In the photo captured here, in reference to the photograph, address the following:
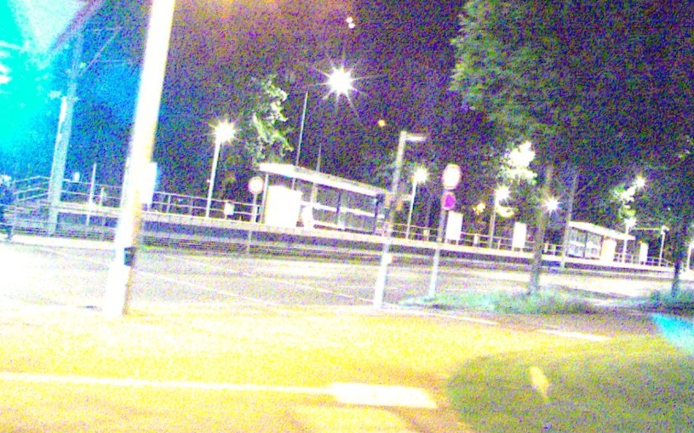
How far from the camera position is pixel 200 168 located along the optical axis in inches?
2314

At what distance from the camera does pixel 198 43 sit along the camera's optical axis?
56897mm

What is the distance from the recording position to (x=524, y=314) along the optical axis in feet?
66.2

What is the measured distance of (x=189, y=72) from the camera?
185ft

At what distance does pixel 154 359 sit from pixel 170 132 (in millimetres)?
46560

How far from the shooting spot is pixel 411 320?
15809 mm

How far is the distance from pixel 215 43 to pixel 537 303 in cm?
3715

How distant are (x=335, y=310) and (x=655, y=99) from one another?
1054cm

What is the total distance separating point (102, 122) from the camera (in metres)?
70.3

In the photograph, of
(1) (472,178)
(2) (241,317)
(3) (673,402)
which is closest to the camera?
(3) (673,402)

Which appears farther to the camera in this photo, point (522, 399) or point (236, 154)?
point (236, 154)

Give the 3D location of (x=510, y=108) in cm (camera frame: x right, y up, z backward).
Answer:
(463, 292, -2346)

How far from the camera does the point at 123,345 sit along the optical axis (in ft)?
30.8

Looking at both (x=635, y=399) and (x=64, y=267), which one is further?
(x=64, y=267)

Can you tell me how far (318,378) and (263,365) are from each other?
777 millimetres

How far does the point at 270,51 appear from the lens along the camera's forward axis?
5757 cm

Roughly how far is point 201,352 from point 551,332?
8.70 meters

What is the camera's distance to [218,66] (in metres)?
54.8

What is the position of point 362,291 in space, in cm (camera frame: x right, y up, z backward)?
(48, -204, -2377)

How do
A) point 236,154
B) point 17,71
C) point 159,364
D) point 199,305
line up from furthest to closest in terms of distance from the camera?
point 236,154 → point 17,71 → point 199,305 → point 159,364

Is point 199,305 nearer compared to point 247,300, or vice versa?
point 199,305

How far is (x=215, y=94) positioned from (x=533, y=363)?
46791 millimetres

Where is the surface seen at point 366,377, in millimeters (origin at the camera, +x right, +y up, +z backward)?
(216, -1587, -8572)
